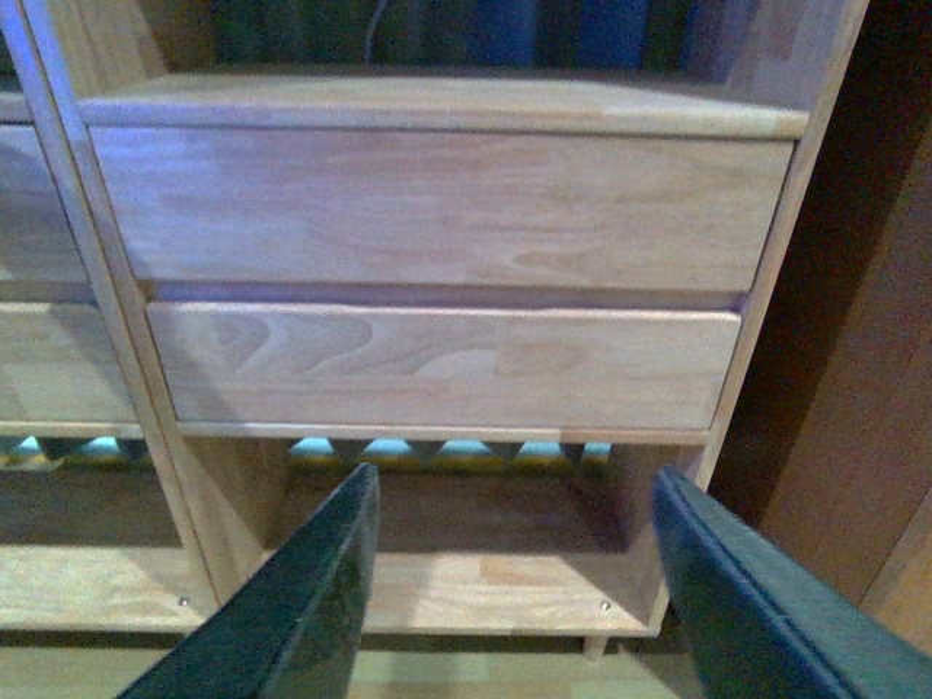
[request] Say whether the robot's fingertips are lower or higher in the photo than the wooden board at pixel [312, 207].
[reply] lower
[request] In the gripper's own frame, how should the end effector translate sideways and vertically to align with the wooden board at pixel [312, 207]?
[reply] 0.132m to the left, then 0.059m down
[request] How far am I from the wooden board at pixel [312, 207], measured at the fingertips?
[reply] 0.410m
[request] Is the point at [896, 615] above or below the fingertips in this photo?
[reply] below
